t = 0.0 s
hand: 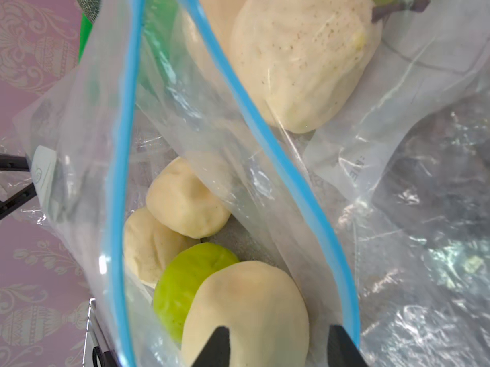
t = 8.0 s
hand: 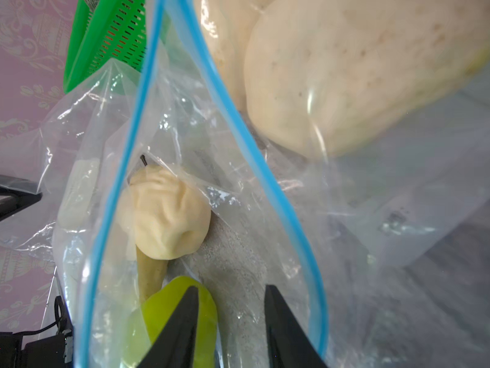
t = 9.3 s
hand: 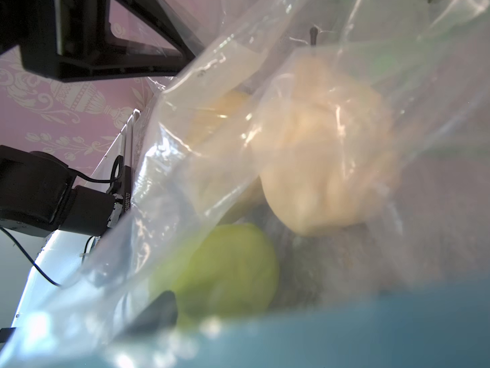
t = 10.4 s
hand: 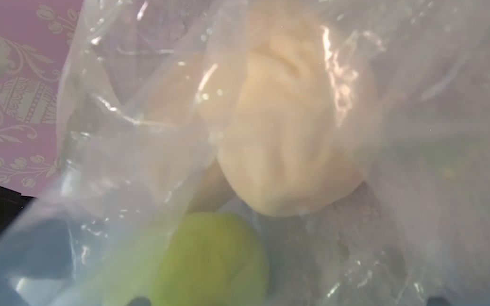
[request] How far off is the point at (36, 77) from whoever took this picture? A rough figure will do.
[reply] 61 cm
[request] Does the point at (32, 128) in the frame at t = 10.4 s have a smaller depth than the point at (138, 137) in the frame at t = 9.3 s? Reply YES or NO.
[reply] NO
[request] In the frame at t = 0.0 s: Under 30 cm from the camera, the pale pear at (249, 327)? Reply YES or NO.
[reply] YES
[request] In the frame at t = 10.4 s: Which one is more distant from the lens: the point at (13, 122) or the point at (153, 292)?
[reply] The point at (13, 122)
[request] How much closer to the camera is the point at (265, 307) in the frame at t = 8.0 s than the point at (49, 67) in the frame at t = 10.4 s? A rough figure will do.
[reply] 51 cm
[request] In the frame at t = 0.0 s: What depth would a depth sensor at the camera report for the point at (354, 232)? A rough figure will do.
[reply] 15 cm
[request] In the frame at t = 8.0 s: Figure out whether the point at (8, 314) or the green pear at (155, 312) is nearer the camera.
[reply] The green pear at (155, 312)
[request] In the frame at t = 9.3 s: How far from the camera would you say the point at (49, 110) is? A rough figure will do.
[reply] 56 cm
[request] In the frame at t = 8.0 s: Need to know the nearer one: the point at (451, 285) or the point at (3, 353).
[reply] The point at (451, 285)
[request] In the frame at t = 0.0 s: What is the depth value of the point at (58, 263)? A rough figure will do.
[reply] 68 cm
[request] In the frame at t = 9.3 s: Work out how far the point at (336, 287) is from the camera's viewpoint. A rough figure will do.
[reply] 12 cm
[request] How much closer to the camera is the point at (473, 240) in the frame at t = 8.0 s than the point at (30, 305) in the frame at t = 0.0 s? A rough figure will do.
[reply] 57 cm
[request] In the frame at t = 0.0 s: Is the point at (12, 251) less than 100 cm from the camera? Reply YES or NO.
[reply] YES
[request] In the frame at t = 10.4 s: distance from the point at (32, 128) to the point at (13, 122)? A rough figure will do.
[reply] 3 cm
